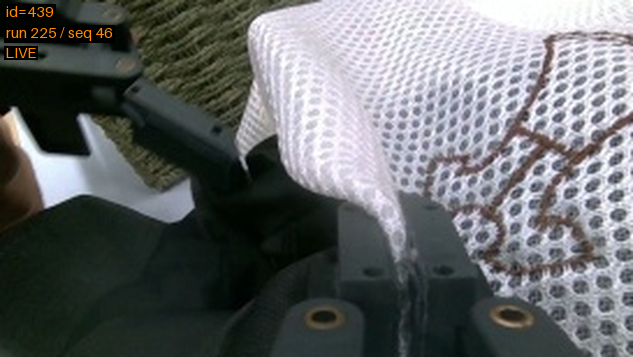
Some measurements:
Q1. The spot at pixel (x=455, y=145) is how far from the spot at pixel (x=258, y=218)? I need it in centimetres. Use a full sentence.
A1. The real-world distance between the spot at pixel (x=258, y=218) and the spot at pixel (x=455, y=145) is approximately 6.8 centimetres.

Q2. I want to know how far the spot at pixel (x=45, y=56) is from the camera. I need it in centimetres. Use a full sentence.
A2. In camera coordinates, the spot at pixel (x=45, y=56) has a depth of 15.1 centimetres.

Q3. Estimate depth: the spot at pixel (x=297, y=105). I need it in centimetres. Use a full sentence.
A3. The spot at pixel (x=297, y=105) appears at a camera distance of 11.6 centimetres.

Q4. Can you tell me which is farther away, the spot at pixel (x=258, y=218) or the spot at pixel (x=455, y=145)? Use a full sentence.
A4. Between the spot at pixel (x=258, y=218) and the spot at pixel (x=455, y=145), the greater distance from the camera belongs to the spot at pixel (x=258, y=218).

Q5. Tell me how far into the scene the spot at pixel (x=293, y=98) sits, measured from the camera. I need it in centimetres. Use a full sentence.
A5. The distance between the lens and the spot at pixel (x=293, y=98) is 11.8 centimetres.

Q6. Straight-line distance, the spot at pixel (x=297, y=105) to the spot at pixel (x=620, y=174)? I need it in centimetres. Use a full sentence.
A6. The distance from the spot at pixel (x=297, y=105) to the spot at pixel (x=620, y=174) is 6.8 centimetres.

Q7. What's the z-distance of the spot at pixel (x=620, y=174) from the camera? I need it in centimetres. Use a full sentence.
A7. The estimated depth of the spot at pixel (x=620, y=174) from the camera is 9.2 centimetres.

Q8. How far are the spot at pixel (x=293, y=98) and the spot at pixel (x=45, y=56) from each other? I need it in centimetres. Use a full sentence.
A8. The real-world distance between the spot at pixel (x=293, y=98) and the spot at pixel (x=45, y=56) is approximately 8.2 centimetres.

